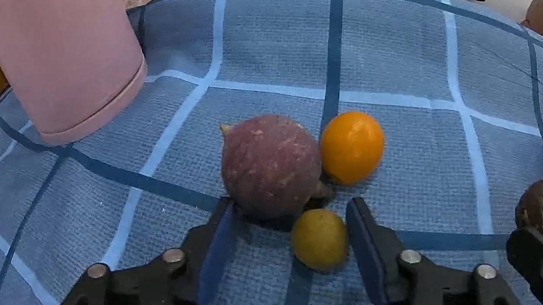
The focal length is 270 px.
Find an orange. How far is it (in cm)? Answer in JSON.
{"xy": [353, 153], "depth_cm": 13.4}
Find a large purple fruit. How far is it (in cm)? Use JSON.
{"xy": [271, 165], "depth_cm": 10.5}
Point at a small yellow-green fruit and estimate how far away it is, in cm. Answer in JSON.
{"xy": [319, 239], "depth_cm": 10.4}
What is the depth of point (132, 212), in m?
0.135
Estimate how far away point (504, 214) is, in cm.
12.2
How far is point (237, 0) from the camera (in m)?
0.219
